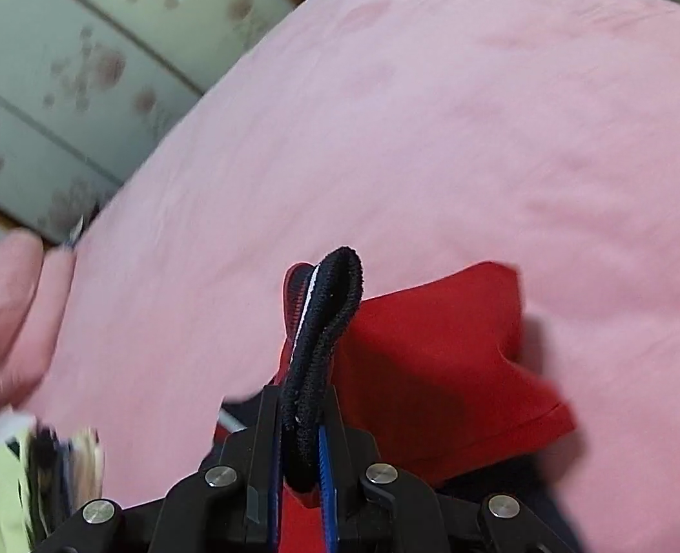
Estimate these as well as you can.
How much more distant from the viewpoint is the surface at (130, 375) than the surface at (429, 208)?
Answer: 0.226 metres
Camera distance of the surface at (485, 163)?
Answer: 0.404 metres
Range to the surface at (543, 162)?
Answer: 0.358 metres
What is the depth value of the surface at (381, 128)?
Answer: 0.551 metres
